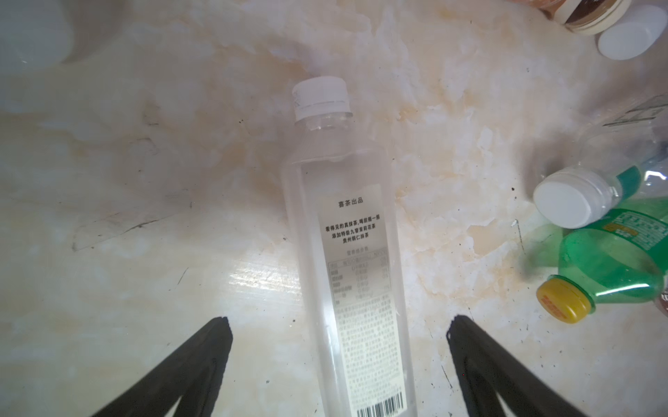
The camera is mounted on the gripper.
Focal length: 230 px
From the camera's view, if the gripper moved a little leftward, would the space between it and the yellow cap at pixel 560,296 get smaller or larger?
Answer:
larger
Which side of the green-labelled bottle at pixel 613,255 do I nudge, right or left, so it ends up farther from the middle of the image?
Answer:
left
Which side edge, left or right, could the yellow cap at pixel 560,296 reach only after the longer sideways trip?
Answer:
left
